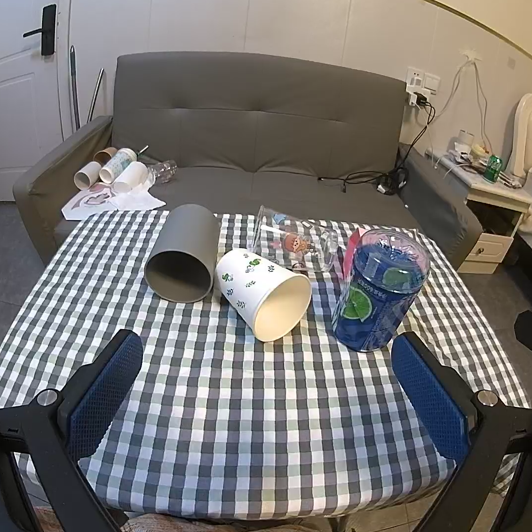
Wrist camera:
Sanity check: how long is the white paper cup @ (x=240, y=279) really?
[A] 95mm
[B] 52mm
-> [A] 95mm
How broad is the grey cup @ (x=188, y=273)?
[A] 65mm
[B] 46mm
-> [A] 65mm
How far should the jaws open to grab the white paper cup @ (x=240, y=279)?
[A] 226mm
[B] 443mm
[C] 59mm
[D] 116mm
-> [C] 59mm
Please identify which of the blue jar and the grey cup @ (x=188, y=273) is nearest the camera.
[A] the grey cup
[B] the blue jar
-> [B] the blue jar
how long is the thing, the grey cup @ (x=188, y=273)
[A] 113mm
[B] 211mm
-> [A] 113mm
